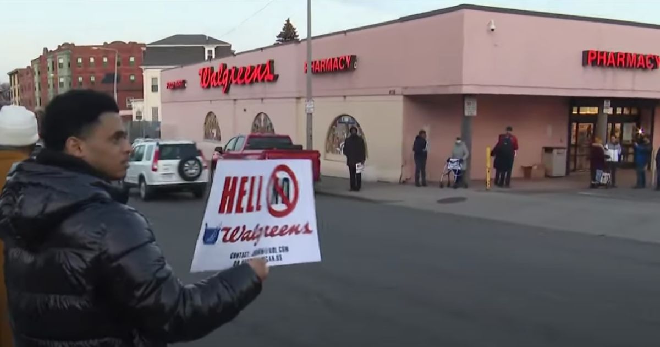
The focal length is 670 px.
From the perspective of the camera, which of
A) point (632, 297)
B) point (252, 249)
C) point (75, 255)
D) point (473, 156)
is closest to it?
point (75, 255)

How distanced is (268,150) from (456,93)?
5.92 m

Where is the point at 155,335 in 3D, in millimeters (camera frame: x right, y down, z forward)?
(-552, 512, 2105)

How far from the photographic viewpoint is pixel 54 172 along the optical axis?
6.74 ft

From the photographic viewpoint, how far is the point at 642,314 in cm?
700

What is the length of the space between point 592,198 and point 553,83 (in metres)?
5.18

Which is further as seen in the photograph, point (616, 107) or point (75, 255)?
point (616, 107)

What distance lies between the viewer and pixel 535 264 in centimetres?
965

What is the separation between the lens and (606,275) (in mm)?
8914

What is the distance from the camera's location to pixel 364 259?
9719 mm

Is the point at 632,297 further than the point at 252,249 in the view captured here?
Yes

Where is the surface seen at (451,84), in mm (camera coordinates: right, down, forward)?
(3632, -2648, 19875)

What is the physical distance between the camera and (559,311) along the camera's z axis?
7.04 m

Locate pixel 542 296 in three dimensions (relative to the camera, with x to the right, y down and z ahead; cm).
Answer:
(245, 141, 770)

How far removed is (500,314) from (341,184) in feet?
51.6

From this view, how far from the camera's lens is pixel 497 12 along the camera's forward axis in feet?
66.3

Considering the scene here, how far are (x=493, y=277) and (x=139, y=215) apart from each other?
7167mm

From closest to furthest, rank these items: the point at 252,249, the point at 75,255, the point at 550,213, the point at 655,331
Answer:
1. the point at 75,255
2. the point at 252,249
3. the point at 655,331
4. the point at 550,213

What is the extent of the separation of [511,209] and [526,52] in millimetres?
6930

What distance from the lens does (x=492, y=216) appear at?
1512cm

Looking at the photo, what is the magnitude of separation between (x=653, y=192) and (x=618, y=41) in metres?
6.20

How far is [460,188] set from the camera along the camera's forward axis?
2025 centimetres
